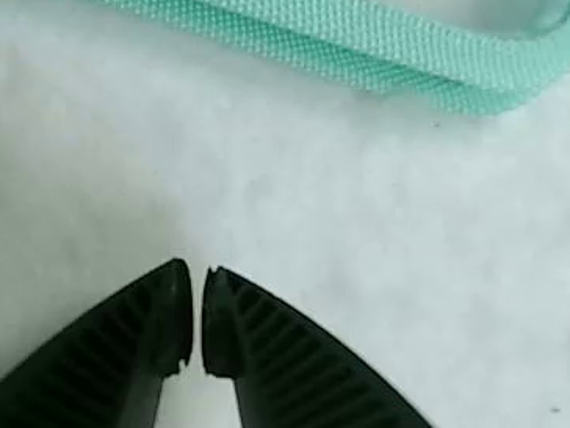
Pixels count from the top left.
[request] Identify the one closer to the camera: the spot at pixel (127, 176) or the spot at pixel (155, 369).
[reply] spot at pixel (155, 369)
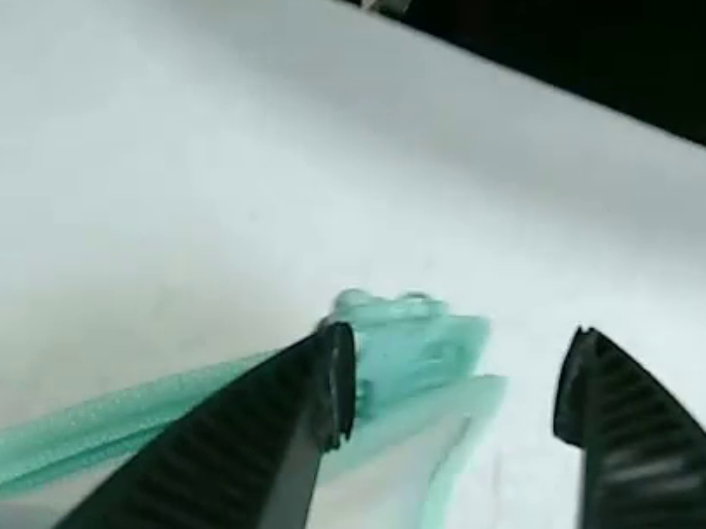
[request] Identify the one closer to the camera: the spot at pixel (521, 141) or the spot at pixel (70, 394).
[reply] spot at pixel (70, 394)
